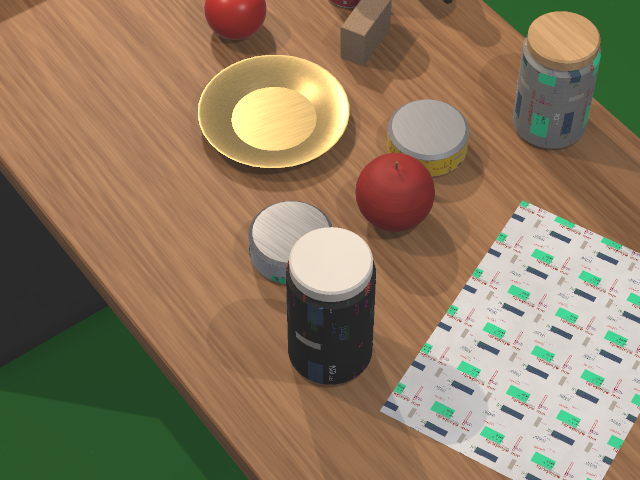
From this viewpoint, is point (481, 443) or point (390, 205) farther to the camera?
point (390, 205)

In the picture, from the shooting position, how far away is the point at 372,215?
5.201ft

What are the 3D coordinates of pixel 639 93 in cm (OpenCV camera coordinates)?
(60.2, -27.6, 299.3)

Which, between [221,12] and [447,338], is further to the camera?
[221,12]

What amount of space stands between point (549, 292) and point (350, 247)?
0.844 feet

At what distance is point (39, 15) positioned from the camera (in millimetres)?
1812

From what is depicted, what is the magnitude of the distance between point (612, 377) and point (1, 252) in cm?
119.0

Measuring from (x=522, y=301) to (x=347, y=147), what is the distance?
263 mm

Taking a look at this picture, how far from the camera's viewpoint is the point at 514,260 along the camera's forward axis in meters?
1.601

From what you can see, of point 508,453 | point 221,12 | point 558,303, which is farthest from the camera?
point 221,12

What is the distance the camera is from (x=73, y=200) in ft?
5.408

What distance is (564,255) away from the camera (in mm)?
1605

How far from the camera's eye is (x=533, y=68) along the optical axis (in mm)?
1607

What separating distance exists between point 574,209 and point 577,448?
0.929 feet

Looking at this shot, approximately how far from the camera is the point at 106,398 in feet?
8.489

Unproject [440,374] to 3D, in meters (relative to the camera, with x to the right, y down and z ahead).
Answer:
(0.115, 0.129, 1.519)

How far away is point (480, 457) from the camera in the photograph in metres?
1.465
